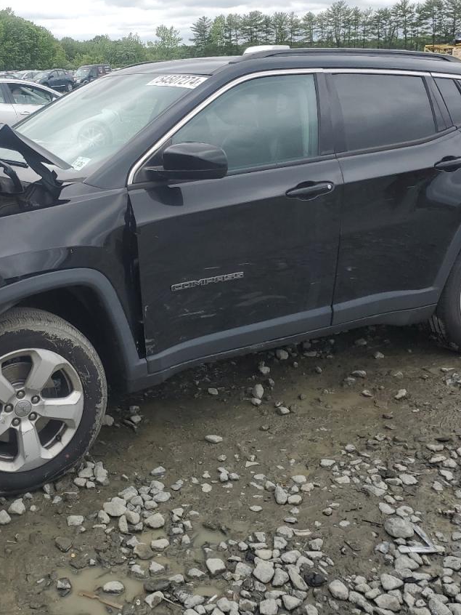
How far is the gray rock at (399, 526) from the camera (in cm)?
295.9
